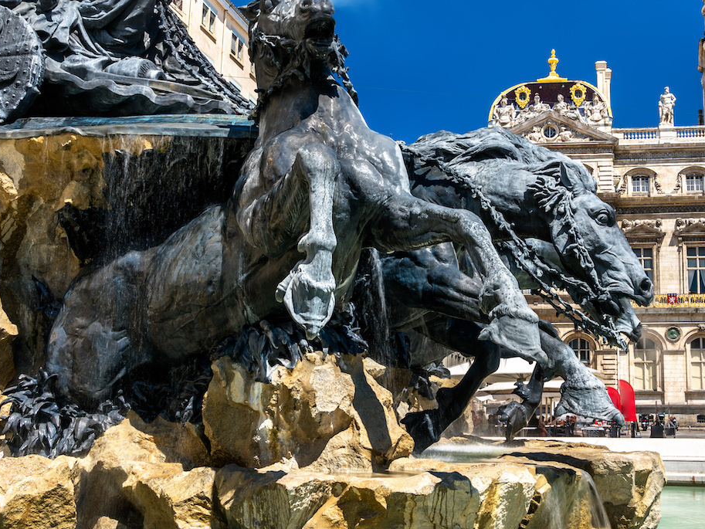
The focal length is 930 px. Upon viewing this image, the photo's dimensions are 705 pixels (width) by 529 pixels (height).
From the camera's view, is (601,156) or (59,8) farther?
(601,156)

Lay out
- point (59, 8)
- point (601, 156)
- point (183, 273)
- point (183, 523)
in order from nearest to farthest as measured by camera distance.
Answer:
point (183, 523) → point (183, 273) → point (59, 8) → point (601, 156)

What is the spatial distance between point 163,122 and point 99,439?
2138 mm

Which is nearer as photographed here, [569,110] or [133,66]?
[133,66]

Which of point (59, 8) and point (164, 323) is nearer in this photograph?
point (164, 323)

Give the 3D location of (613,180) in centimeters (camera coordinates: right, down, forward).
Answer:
(1290, -414, 4480)

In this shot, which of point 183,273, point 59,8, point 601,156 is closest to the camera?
point 183,273

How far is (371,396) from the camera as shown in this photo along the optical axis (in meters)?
5.71

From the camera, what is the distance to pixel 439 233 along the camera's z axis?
5.12m

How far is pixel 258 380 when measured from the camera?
5259mm

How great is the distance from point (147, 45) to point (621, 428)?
5732 millimetres

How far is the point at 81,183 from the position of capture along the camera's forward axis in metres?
6.58

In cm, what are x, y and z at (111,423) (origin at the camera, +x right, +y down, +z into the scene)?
(-153, 101, 625)

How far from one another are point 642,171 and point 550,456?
41196 mm

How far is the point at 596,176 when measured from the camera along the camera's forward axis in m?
44.7

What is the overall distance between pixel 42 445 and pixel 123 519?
2.83ft

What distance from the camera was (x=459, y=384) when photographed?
6328mm

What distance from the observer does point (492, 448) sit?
828cm

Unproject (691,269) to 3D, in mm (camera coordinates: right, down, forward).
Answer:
(16455, 289, 43861)

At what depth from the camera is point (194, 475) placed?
5.31 metres

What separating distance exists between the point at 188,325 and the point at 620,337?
2.83 m

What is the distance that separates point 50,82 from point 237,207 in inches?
97.6

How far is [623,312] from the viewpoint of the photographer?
6211mm
